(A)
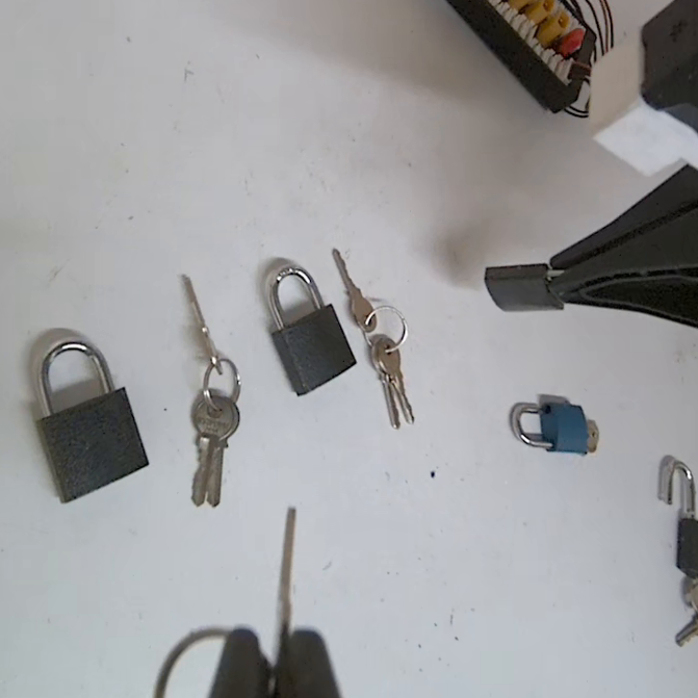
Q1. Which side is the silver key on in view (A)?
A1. left

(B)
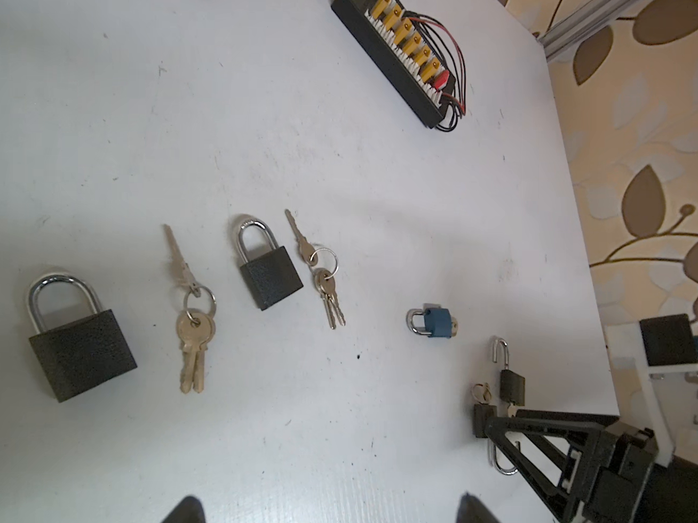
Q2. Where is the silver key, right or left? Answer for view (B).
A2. left

